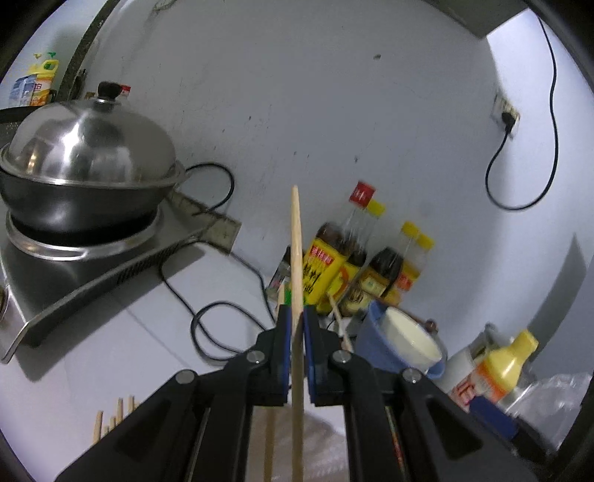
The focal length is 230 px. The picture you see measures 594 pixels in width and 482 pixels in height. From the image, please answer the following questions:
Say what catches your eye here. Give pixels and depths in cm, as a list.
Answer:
- pale wooden chopstick [296, 237]: 16.9 cm
- white tabletop [111, 333]: 19.6 cm

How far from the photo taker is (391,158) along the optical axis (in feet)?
1.264

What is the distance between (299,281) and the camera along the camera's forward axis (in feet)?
0.472

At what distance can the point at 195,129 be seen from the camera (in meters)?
0.419

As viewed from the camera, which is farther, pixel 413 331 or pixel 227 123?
pixel 227 123

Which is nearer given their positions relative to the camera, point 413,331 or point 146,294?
point 146,294

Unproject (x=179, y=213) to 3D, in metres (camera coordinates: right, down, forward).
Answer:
(-0.206, -0.072, 0.369)

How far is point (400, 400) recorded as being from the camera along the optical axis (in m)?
0.061

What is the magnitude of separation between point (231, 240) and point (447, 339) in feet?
2.025

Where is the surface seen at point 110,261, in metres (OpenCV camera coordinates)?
(-0.204, 0.010, 0.191)

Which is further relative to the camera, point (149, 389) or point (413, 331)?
point (413, 331)

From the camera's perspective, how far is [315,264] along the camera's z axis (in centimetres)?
34.3

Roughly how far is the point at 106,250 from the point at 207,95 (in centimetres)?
39.7

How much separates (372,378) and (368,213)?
0.347 m

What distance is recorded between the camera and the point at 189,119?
411 mm

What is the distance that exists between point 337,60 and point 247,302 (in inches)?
19.93

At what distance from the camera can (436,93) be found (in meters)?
0.315

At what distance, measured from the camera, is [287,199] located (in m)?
0.445
